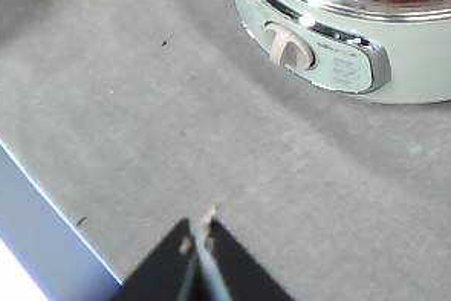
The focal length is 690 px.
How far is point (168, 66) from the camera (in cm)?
55.8
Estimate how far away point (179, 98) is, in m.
0.544
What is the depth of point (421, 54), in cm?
40.6
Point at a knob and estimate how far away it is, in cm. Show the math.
Location: (289, 51)
Edges: (266, 35), (310, 66)
Size in pixels = √((310 - 266)² + (66 - 35)²) = 54 px
Real size ≈ 3.4 cm
Depth = focal length × real size / size in pixels = 690 × 3.4 / 54 = 43.4 cm
